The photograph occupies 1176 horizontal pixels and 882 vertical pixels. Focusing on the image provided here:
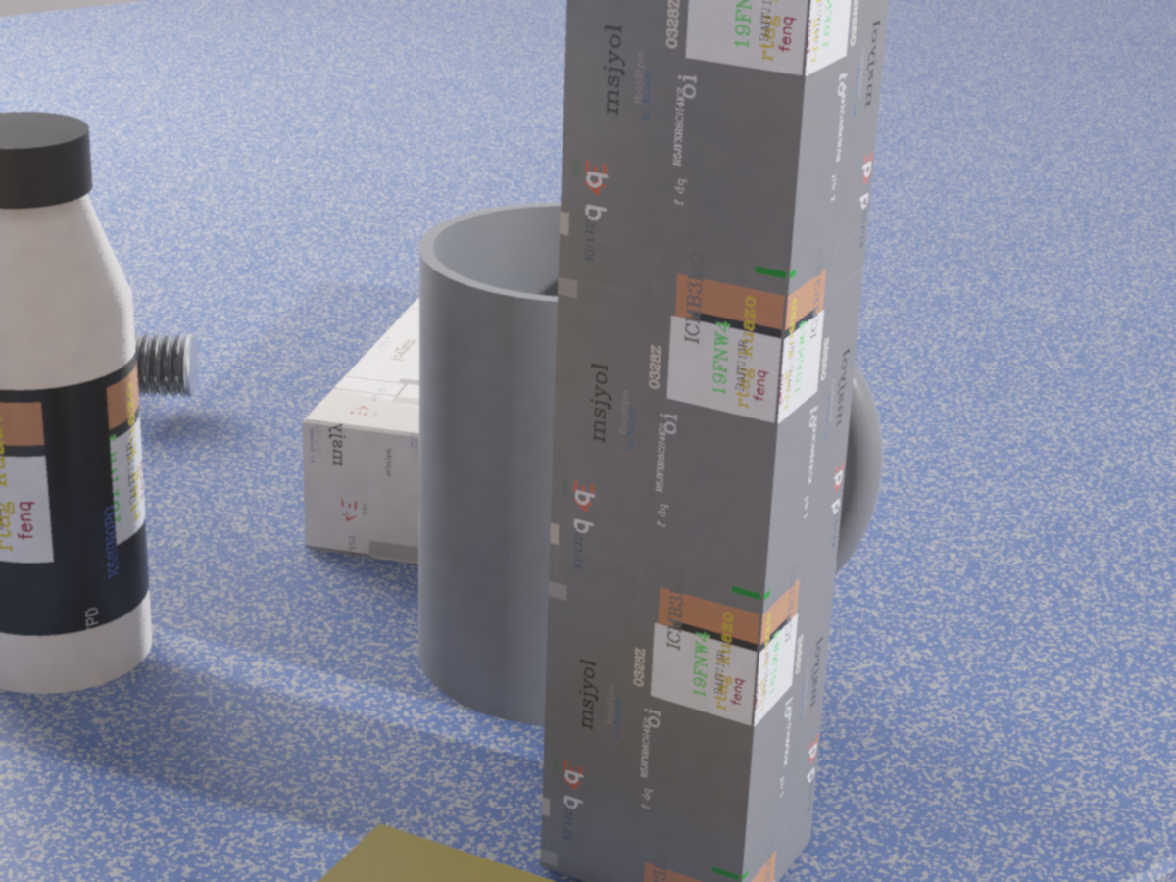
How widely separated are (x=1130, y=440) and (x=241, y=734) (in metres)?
0.30

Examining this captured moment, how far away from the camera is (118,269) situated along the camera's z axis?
1.483ft

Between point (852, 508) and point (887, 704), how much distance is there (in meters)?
0.05

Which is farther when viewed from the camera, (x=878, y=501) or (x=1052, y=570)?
(x=878, y=501)

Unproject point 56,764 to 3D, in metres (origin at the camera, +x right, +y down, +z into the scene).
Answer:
(-0.115, 0.070, 0.442)

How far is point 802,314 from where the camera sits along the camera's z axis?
1.149 feet

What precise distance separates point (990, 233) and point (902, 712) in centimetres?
37.6

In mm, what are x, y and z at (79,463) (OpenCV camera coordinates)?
(-111, 5, 449)

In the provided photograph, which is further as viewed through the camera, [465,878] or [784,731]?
[784,731]

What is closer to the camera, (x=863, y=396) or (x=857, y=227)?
(x=857, y=227)

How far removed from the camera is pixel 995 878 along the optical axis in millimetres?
416

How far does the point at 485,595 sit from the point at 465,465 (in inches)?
1.20

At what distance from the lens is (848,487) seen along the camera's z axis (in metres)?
0.46

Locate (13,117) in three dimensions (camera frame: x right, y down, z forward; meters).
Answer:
(-0.125, -0.071, 0.447)

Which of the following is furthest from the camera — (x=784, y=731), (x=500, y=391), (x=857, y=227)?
(x=500, y=391)

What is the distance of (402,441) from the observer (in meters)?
0.52

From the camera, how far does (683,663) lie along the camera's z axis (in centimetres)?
37.9

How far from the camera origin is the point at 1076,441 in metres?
0.62

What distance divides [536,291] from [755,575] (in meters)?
0.14

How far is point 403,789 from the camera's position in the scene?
43.8cm

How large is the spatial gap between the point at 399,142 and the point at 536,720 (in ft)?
1.59

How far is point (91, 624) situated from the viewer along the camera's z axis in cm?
46.6

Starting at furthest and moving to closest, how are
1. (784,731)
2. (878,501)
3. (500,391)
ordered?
(878,501)
(500,391)
(784,731)
